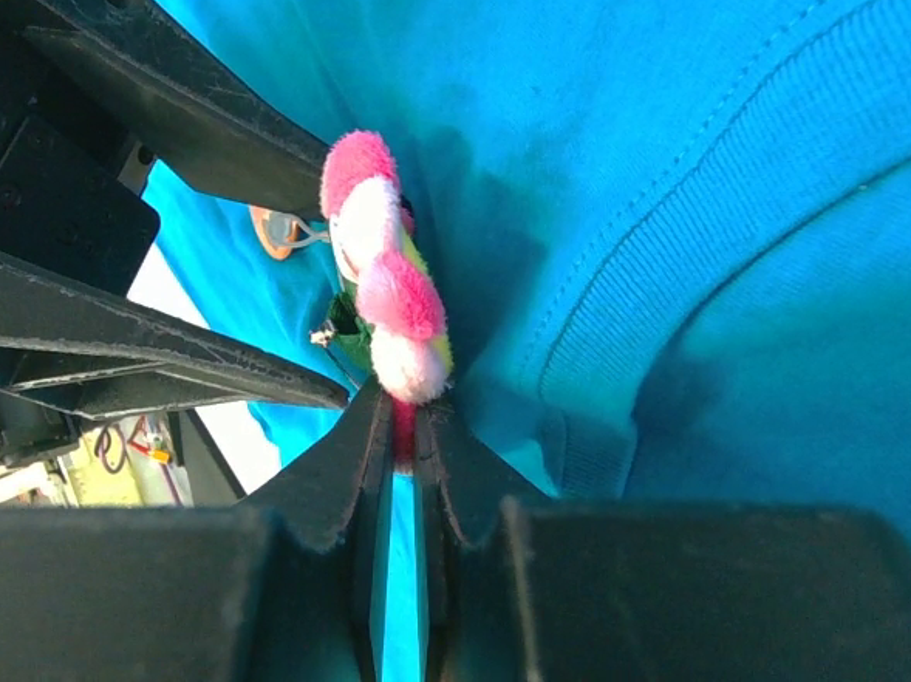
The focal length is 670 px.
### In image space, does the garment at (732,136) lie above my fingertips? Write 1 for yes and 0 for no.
1

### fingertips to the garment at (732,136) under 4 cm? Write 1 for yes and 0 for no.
0

